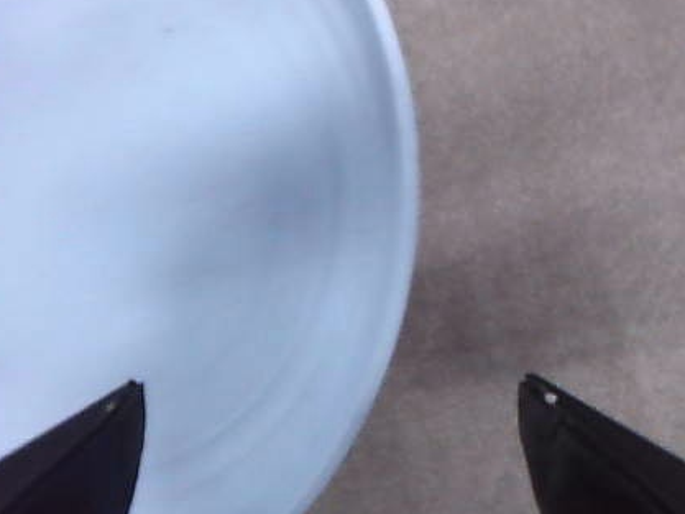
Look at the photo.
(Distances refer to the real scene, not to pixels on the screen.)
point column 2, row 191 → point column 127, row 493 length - 140 millimeters.
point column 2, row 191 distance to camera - 227 millimeters.
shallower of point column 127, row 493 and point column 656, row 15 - Point column 127, row 493.
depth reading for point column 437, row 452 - 344 millimeters.
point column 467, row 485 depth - 337 millimeters.
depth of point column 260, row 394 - 206 millimeters.
